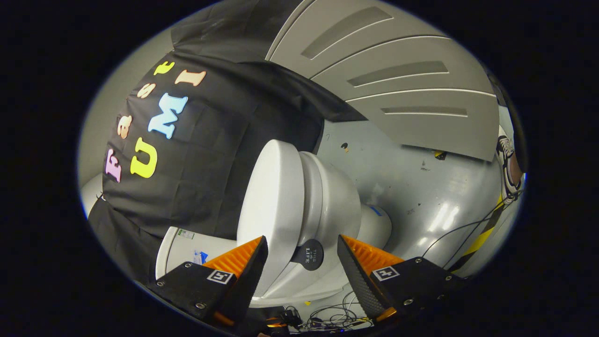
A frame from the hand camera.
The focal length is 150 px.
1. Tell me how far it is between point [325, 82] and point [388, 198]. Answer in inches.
~17.6 in.
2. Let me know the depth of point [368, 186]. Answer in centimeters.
~55.6 cm.
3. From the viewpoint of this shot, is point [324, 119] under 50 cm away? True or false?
False.
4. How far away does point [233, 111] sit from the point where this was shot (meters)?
~0.855 m.
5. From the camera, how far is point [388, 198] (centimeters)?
~46.3 cm.
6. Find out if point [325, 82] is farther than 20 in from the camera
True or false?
False.
